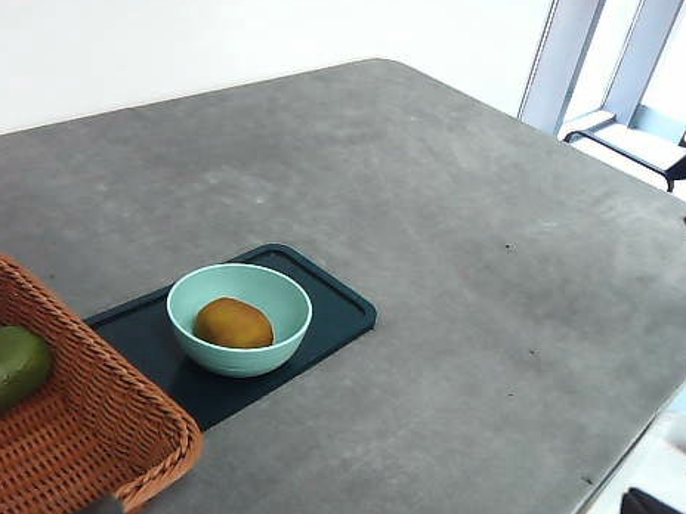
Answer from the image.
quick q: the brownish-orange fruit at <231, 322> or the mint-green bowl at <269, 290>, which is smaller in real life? brownish-orange fruit
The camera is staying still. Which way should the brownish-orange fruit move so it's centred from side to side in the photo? right
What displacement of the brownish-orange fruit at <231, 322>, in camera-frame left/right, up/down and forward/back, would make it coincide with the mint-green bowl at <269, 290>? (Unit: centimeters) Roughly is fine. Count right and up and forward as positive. 2, 3, 5
